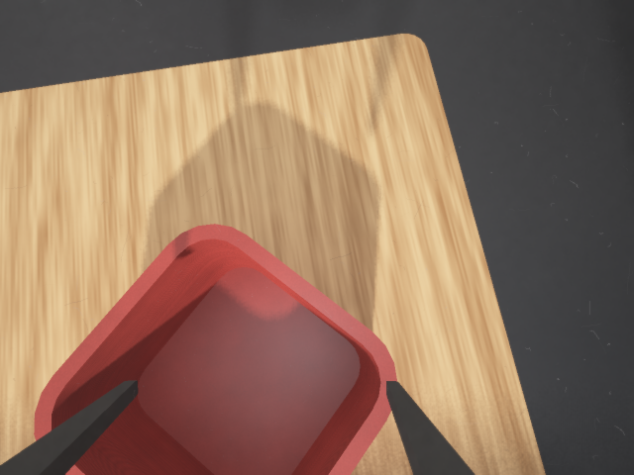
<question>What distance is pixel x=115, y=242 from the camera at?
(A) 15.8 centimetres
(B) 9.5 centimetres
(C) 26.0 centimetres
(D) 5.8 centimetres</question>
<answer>C</answer>
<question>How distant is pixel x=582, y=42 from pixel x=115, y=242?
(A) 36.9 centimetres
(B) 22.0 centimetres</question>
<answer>A</answer>
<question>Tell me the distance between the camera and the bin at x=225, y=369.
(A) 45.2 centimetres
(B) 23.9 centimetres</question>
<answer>B</answer>
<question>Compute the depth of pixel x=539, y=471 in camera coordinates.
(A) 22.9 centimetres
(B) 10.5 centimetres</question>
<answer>A</answer>
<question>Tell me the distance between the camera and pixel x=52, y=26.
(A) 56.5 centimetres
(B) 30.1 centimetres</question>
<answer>B</answer>
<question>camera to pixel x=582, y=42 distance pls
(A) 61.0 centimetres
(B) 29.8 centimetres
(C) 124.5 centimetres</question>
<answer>B</answer>
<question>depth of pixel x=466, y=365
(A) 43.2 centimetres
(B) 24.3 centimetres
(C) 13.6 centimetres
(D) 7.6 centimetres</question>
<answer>B</answer>
